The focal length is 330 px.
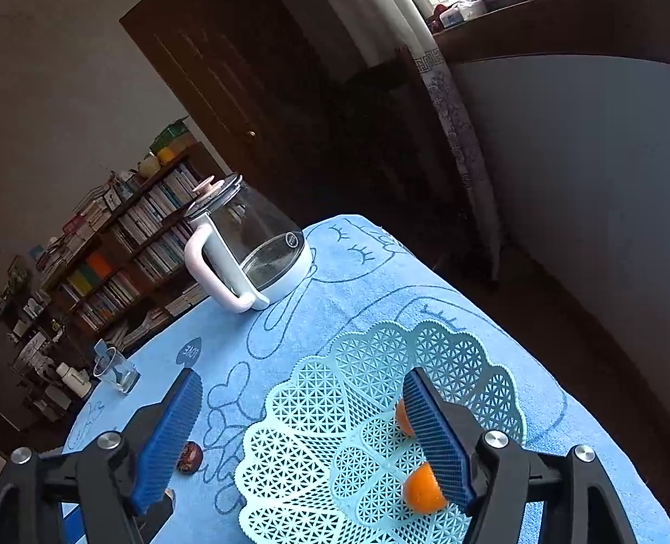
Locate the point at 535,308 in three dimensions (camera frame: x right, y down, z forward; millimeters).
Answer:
(694, 114, 987)

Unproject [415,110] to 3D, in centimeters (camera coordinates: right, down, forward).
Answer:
(26.6, -51.6, 95.6)

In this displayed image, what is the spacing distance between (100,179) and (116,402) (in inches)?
68.80

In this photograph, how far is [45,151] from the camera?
1.47 meters

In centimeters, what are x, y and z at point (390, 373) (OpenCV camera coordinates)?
(4.9, 8.6, 27.4)

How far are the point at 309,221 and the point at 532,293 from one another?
52.76 inches

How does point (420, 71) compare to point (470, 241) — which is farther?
point (470, 241)

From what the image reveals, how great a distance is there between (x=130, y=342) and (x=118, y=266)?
59.8 cm

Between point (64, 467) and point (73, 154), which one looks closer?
point (64, 467)

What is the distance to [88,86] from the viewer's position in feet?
4.50

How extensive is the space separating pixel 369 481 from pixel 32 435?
4762 mm

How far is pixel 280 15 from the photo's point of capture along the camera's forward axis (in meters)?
1.36

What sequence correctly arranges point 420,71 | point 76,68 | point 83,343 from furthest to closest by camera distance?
point 83,343 → point 76,68 → point 420,71

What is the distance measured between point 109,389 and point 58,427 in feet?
9.82

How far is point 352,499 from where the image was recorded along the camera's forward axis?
0.21 m

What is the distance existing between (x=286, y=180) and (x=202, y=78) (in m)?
0.78

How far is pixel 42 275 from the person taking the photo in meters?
1.71

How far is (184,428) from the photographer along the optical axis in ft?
0.30

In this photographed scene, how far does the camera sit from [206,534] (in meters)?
0.23

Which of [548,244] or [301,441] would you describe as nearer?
[301,441]

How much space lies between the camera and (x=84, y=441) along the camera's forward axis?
44.9cm

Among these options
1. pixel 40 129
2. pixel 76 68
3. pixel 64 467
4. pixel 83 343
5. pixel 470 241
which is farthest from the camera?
pixel 83 343

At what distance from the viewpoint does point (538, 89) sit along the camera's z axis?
537mm
